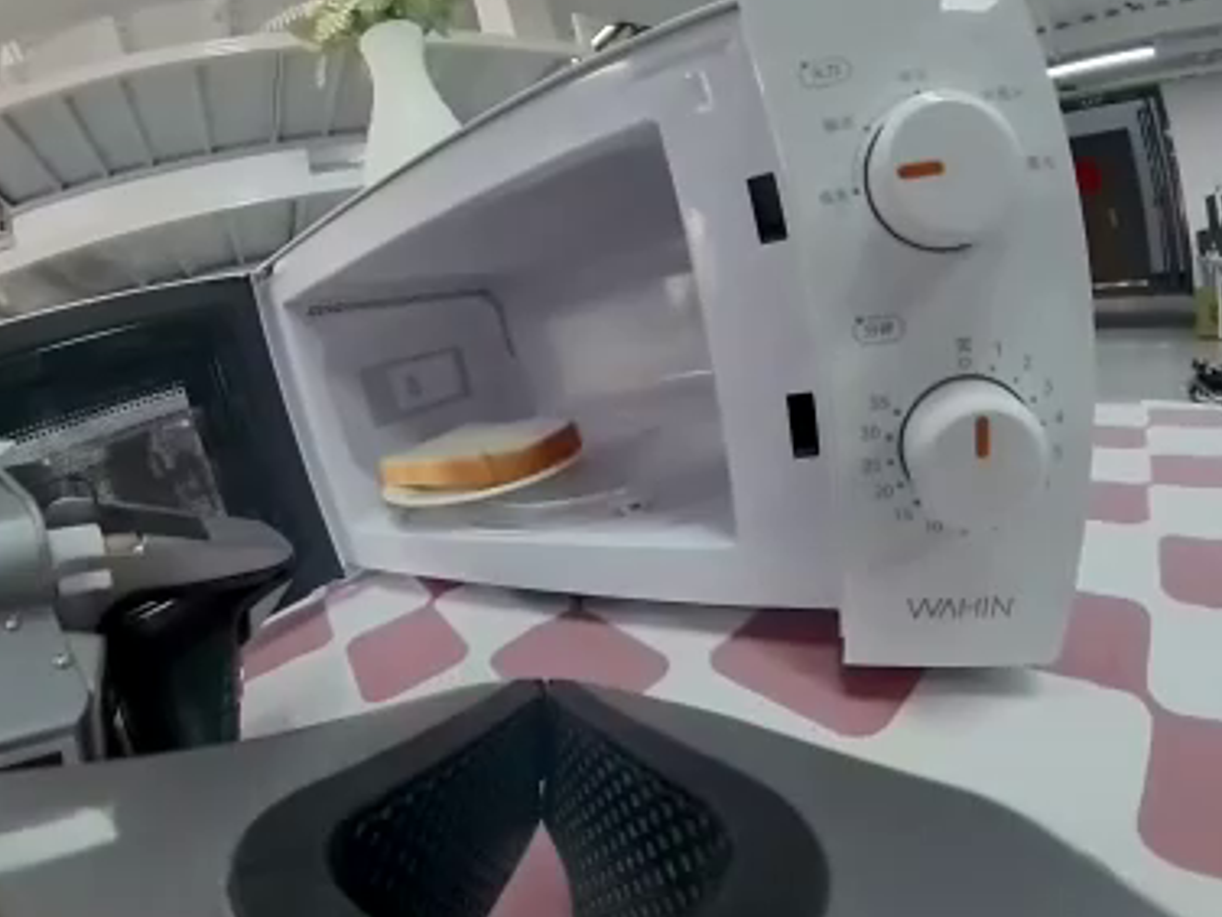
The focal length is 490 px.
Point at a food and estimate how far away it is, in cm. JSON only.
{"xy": [485, 453], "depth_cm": 31.4}
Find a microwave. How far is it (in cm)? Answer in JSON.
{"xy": [775, 245], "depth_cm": 15.5}
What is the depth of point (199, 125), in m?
1.158
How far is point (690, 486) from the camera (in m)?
0.293
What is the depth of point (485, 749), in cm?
8.4
